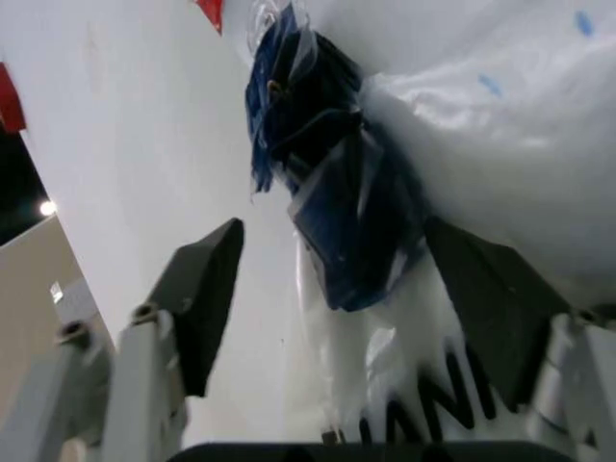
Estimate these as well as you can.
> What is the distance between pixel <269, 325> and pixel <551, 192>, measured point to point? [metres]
0.196 m
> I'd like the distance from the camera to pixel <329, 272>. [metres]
0.125 m
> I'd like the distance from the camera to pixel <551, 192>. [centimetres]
8.4 cm
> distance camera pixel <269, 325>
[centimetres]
24.3 cm
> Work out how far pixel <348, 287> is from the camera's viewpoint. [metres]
0.124 m
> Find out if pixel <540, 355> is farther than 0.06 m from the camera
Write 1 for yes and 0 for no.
1
